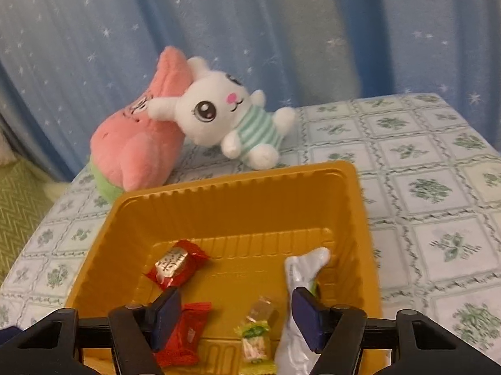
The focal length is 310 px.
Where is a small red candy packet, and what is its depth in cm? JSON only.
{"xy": [178, 351], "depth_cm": 24.0}
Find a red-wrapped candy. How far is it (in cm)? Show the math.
Pixel: (185, 257)
Opposite edges: (158, 284), (197, 245)
Apparent size = √((197 − 158)² + (284 − 245)²) = 55 px
Real size ≈ 5.8 cm
Distance = focal length × real size ÷ apparent size = 310 × 5.8 ÷ 55 = 32.7 cm
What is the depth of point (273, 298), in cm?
27.7
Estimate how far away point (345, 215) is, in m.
0.258
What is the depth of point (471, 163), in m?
0.314
